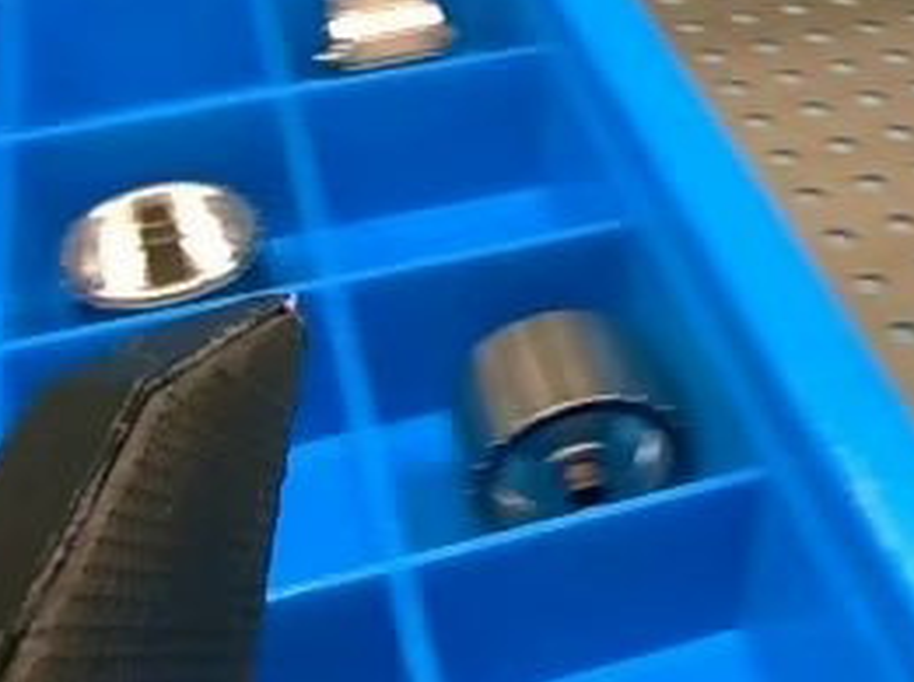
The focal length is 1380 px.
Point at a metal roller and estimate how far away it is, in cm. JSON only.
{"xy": [569, 431], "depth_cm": 19.7}
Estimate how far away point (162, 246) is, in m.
0.23
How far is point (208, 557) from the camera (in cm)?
8.3
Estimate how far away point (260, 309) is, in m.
0.10
